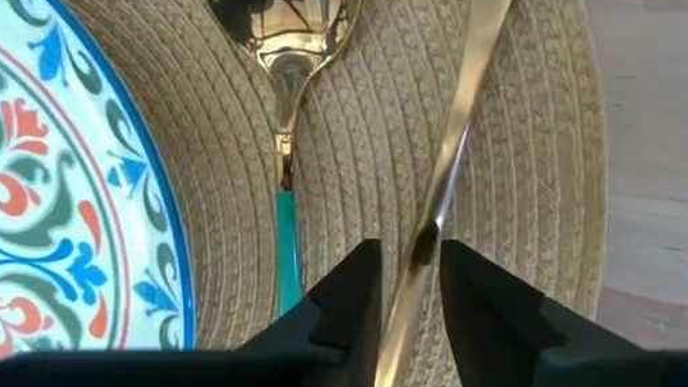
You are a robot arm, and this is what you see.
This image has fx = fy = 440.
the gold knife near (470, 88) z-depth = 9.7 centimeters
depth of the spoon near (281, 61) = 10.5 centimeters
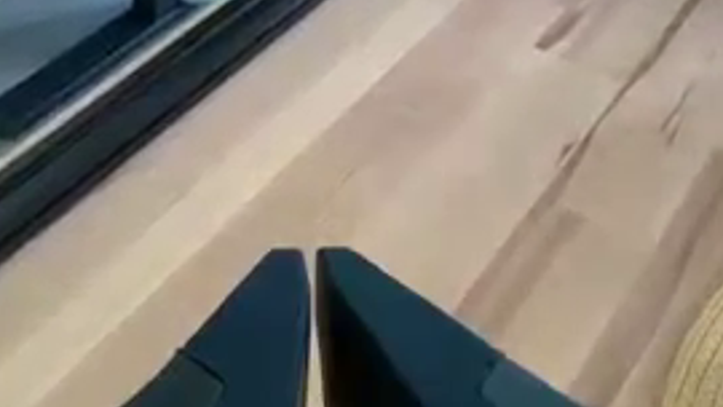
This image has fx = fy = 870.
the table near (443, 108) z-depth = 38.3 centimeters
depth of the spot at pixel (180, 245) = 32.2 centimeters
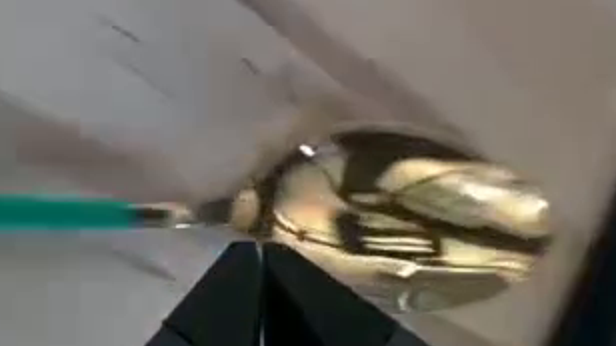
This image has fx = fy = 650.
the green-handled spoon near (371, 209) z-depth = 15.7 centimeters
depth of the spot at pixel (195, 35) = 12.9 centimeters
